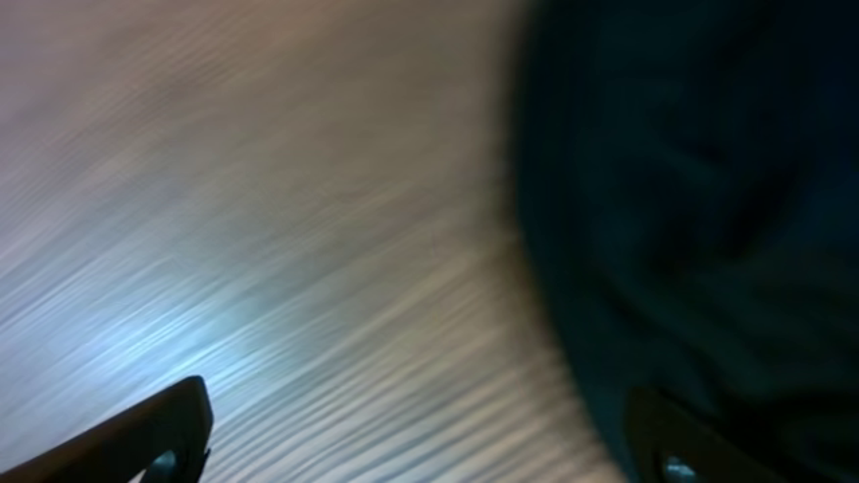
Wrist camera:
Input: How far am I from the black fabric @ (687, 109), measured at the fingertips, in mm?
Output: Roughly 162 mm
